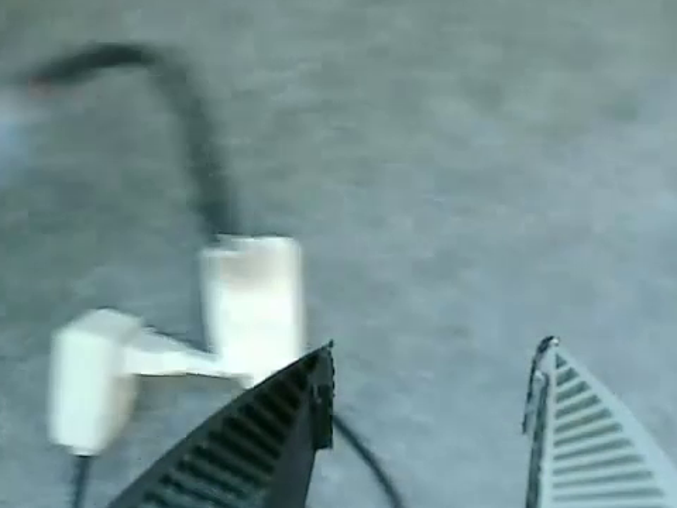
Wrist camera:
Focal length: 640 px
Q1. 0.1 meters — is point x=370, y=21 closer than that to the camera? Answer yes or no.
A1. no

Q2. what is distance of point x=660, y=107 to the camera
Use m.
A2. 0.212

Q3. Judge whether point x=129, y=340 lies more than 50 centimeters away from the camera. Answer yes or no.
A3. no

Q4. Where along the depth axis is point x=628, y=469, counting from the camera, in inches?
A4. 3.5

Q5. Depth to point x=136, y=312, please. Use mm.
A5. 266

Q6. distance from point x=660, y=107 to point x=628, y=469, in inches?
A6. 6.3

